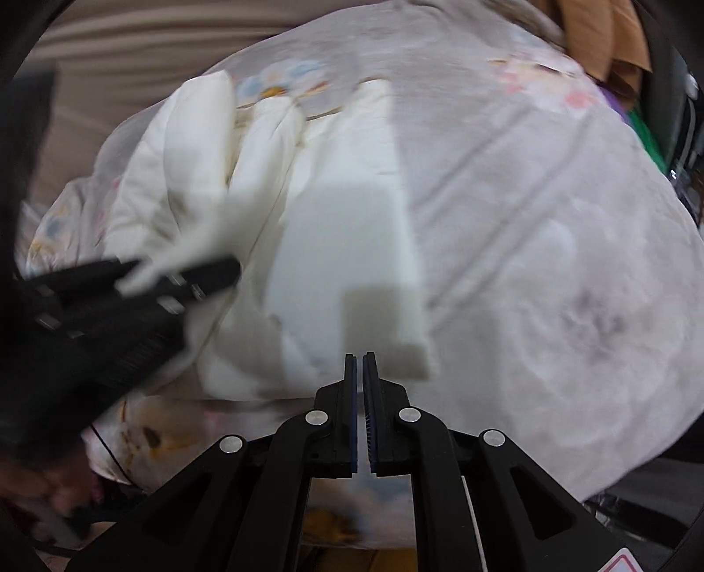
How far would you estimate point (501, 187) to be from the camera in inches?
7.80

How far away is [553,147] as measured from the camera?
0.195m

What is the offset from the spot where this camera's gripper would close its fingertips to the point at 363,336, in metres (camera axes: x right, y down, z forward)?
(0.005, -0.009, 0.053)

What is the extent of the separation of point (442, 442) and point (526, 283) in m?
0.155

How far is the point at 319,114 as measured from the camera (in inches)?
11.51

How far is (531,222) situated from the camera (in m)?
0.182

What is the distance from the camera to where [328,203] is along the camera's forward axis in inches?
8.69

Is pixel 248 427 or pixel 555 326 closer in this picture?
pixel 555 326

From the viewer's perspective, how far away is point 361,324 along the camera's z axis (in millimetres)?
185

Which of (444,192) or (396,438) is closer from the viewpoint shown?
(396,438)

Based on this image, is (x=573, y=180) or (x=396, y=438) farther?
(x=573, y=180)

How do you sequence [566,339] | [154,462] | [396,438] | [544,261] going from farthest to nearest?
[154,462] → [544,261] → [566,339] → [396,438]

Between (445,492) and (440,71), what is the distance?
0.441 m

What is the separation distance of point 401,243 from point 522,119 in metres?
0.221

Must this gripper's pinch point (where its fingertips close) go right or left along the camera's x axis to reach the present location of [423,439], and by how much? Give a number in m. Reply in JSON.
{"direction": "right", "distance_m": 0.018}

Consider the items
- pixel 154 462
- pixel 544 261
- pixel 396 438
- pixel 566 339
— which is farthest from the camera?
pixel 154 462

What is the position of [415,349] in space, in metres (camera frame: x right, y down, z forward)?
(0.041, 0.035, 0.175)

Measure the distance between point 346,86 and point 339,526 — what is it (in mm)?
490

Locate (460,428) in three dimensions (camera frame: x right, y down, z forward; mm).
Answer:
(69, 86, 153)

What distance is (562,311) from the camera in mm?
157

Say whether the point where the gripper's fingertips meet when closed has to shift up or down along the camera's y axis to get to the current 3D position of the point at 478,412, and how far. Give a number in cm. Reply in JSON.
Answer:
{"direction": "down", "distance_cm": 3.9}

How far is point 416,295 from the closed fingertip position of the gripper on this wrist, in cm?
8.0

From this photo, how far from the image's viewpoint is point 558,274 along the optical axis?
0.539 feet

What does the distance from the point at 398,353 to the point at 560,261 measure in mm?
146

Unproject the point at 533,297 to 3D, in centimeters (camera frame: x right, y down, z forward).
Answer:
(12.9, 0.1, 16.6)

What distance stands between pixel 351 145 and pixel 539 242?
0.195 m

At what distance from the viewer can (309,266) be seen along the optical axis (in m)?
0.206
